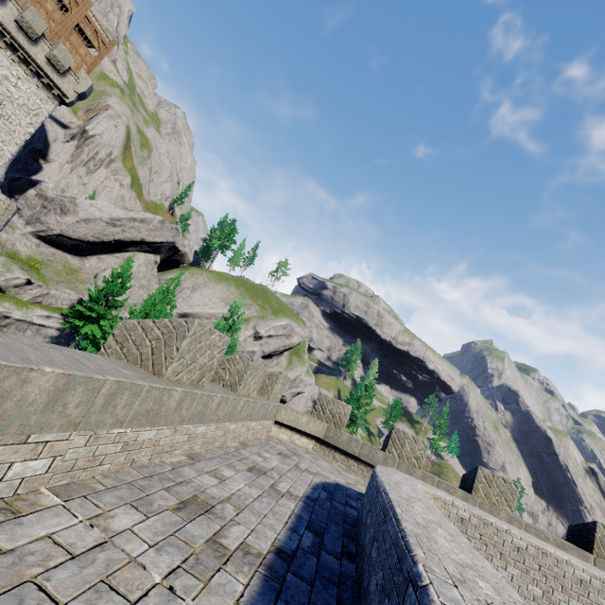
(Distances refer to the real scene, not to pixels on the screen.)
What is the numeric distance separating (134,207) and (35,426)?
211 feet

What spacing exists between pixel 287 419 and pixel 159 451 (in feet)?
21.8

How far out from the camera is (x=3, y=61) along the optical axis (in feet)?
77.0

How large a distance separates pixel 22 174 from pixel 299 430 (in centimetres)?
5873

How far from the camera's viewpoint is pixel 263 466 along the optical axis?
253 inches

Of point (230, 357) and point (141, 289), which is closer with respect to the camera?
point (230, 357)

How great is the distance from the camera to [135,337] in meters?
4.57

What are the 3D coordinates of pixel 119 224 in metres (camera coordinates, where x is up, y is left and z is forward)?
(9.53, 22.35, 36.97)

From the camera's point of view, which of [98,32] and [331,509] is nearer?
[331,509]

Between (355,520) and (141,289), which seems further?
(141,289)

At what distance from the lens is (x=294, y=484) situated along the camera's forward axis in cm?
622

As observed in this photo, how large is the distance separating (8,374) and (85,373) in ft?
2.15

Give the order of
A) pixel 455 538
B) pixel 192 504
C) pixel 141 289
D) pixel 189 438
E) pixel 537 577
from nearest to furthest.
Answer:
1. pixel 455 538
2. pixel 192 504
3. pixel 189 438
4. pixel 537 577
5. pixel 141 289

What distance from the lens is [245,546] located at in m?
3.32

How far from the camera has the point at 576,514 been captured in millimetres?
72375

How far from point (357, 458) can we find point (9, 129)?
36.1 metres

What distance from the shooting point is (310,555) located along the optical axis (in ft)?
12.2

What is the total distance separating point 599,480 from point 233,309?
11029cm

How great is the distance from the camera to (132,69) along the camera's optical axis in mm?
79125

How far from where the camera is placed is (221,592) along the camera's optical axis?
8.18ft

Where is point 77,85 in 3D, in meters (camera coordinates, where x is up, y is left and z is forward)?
(20.00, 20.70, 27.89)

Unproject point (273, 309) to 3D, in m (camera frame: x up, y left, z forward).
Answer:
(-1.21, 4.91, 51.50)

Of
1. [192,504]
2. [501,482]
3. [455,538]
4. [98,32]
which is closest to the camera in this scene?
[455,538]
